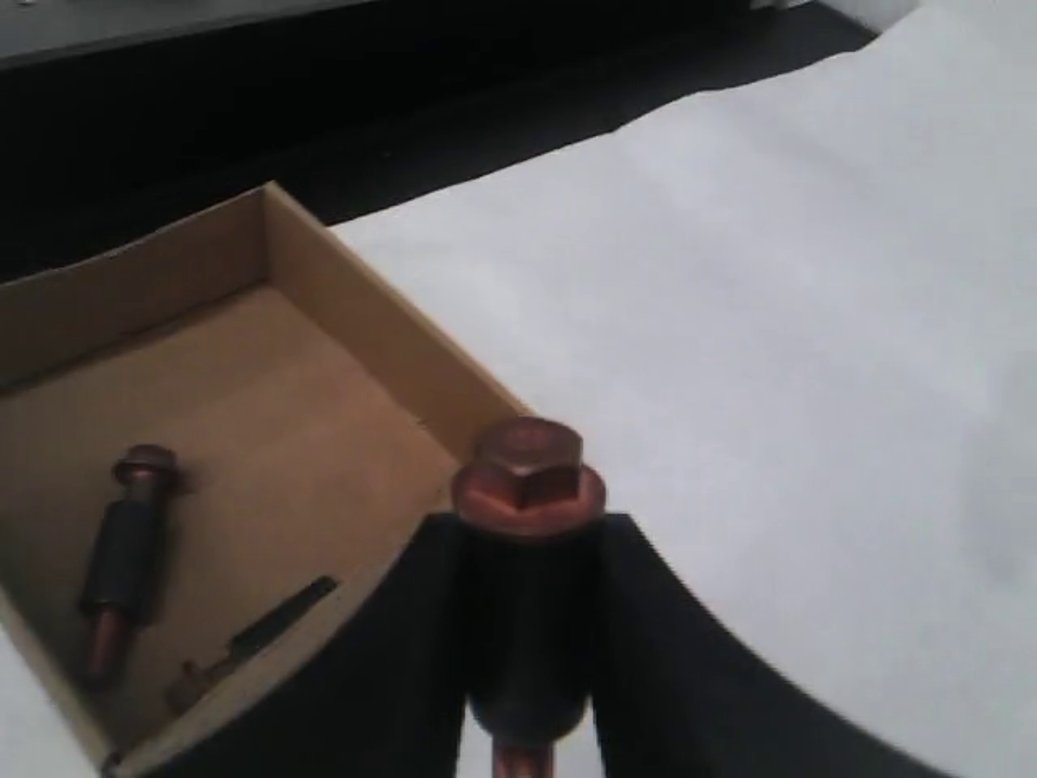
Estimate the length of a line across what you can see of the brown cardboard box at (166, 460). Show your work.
True span ≈ 15.0 cm
Edges: (11, 633), (352, 255)
Span in pixels = √((352 - 11)² + (633 - 255)²) = 509 px
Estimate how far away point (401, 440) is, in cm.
29.4
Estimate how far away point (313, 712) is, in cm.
6.9
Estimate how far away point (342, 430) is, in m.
0.292
